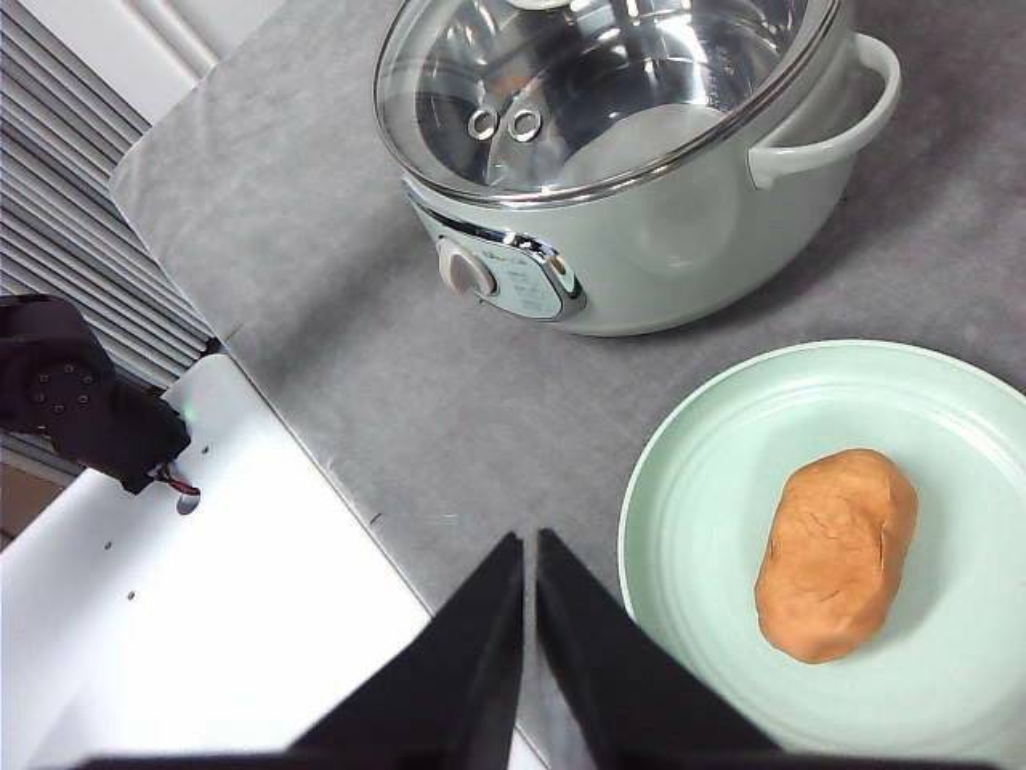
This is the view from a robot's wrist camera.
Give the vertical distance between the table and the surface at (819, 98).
Around 11.6 cm

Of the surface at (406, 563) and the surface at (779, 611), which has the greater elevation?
The surface at (779, 611)

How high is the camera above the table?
Around 36.4 cm

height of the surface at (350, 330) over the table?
Around 0.0 cm

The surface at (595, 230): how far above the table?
Around 11.5 cm

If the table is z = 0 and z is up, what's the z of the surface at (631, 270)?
Around 8.3 cm

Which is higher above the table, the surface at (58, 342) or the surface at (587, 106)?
The surface at (58, 342)

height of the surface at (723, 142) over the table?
Around 13.2 cm

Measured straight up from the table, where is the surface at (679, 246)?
Around 8.7 cm

